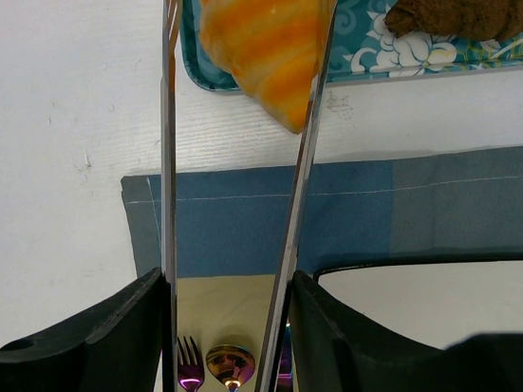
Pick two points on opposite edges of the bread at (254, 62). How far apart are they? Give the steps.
Real size ≈ 6.6 cm
Edge pixels: (212, 60), (319, 67)
Apparent size = sqrt((319 - 212)^2 + (67 - 60)^2) = 107 px
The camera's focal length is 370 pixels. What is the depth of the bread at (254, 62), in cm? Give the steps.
Depth = focal length * real size / apparent size = 370 * 6.6 / 107 = 22.8 cm
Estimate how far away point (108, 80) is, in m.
0.272
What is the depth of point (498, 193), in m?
0.263
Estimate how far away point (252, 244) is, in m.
0.285
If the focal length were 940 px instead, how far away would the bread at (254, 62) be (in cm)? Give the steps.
Depth = focal length * real size / apparent size = 940 * 6.6 / 107 = 58.0 cm
